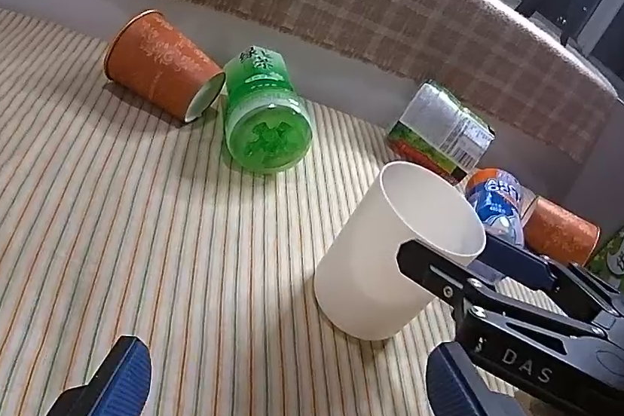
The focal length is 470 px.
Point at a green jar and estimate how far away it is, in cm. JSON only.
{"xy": [267, 125], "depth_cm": 33.5}
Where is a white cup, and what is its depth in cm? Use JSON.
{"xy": [364, 292], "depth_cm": 26.4}
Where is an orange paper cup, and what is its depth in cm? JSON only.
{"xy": [154, 61], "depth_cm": 33.7}
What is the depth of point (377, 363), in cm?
28.5
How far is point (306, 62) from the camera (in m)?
0.488
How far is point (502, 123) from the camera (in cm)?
56.5
